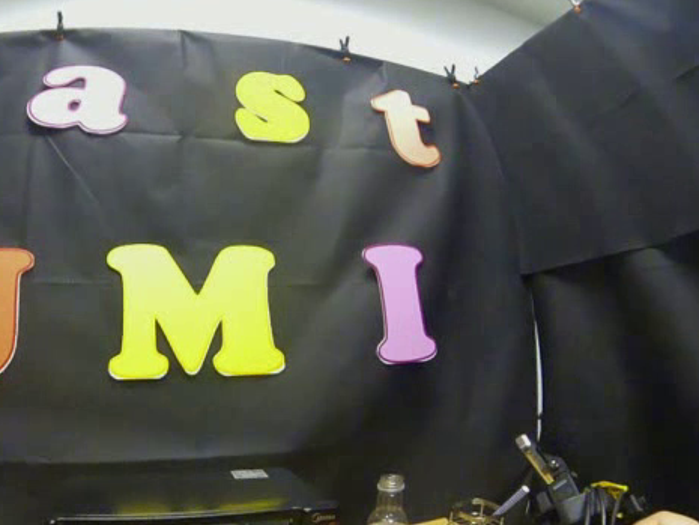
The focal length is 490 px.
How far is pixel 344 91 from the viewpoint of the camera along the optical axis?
4.178ft

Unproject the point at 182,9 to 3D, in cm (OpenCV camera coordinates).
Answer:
(-39.3, -88.9, 121.5)

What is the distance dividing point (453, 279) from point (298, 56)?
0.79 meters

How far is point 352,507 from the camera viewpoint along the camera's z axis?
0.86 metres

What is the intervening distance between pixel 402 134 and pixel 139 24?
30.86 inches

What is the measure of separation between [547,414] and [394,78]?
1.10m

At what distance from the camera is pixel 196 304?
2.922 feet

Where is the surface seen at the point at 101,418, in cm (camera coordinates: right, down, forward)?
(-42.7, 31.0, 71.6)

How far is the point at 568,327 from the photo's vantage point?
1167mm

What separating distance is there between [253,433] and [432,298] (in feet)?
1.74

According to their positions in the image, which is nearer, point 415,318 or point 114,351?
point 114,351

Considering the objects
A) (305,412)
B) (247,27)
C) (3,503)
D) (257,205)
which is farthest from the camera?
(247,27)

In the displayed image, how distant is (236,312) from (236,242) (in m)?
0.17

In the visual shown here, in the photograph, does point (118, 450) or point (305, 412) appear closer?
point (118, 450)

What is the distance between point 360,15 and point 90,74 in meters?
1.00

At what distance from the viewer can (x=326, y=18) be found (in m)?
1.45

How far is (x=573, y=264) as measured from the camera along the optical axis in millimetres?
1183

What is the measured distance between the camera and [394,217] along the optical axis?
3.772ft

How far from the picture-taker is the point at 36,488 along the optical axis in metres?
0.60

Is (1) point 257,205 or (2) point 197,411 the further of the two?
(1) point 257,205

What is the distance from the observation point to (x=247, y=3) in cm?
133.8

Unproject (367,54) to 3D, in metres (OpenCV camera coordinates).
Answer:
(0.120, -0.750, 1.428)

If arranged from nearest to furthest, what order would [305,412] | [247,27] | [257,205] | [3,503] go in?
[3,503] < [305,412] < [257,205] < [247,27]
